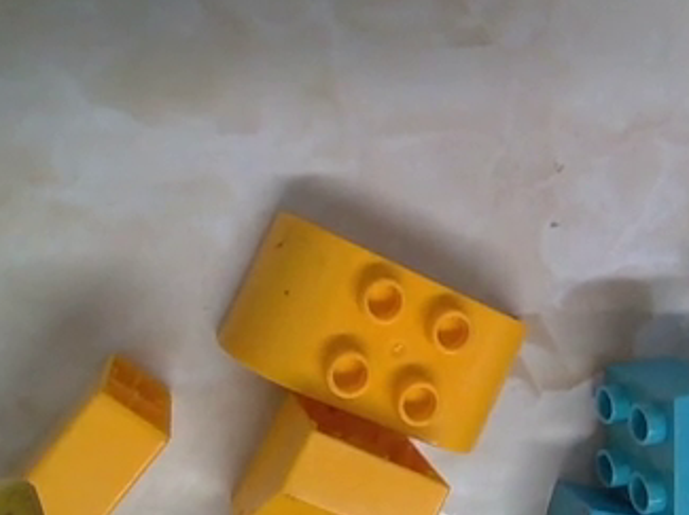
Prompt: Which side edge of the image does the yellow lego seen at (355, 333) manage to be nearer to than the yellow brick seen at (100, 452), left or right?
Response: right

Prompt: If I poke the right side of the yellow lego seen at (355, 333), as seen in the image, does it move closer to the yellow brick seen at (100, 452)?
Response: yes

